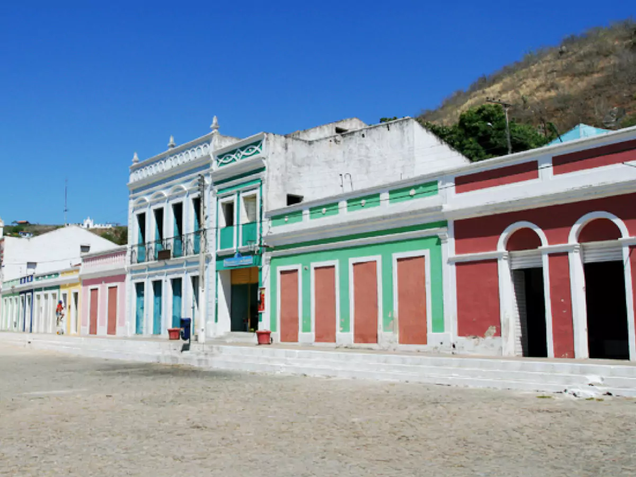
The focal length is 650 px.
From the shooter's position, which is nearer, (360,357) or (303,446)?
(303,446)

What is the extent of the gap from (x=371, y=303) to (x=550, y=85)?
1937 inches

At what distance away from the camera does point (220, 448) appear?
6.34 m

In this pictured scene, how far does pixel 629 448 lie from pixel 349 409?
12.3 ft

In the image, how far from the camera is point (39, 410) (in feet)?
30.0

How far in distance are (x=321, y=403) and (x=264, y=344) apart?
10276mm

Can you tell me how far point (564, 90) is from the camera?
186 ft

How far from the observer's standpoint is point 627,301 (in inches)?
481

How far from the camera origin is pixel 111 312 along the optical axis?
30.2m

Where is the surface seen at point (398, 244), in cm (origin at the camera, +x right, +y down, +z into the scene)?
(208, 16, 1664)

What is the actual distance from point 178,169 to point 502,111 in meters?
21.0

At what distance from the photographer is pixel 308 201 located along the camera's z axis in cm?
1919

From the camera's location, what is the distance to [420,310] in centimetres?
1592

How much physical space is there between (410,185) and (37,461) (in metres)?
12.1

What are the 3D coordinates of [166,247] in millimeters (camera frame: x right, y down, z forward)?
(-6255, 383, 26703)

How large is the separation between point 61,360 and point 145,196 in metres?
9.47

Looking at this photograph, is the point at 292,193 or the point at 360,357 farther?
the point at 292,193

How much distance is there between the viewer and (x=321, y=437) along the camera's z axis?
22.3 ft

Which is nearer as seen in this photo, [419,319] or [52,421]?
[52,421]

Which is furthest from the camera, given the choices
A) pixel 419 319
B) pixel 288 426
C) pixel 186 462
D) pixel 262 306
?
pixel 262 306

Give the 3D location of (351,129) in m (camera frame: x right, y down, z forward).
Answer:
(1.29, -4.25, 25.22)

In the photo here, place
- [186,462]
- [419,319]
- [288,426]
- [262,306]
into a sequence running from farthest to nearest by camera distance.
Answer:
[262,306]
[419,319]
[288,426]
[186,462]

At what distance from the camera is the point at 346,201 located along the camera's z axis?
60.0 ft
